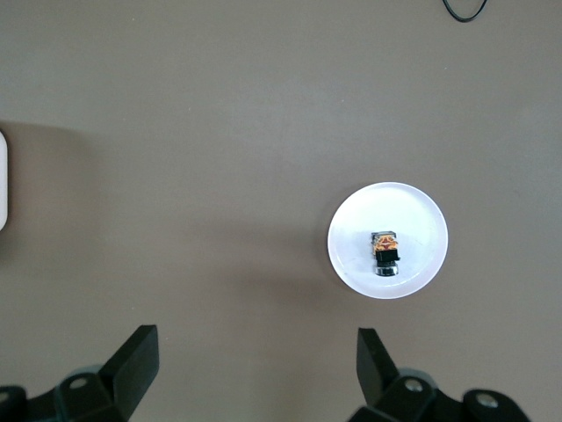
gripper-frame up/down to the plate located at (395, 207) = 2.5 cm up
L/R of the plate located at (395, 207) w.r.t. gripper = Right
the plate located at (395, 207) z distance from camera = 53.1 cm
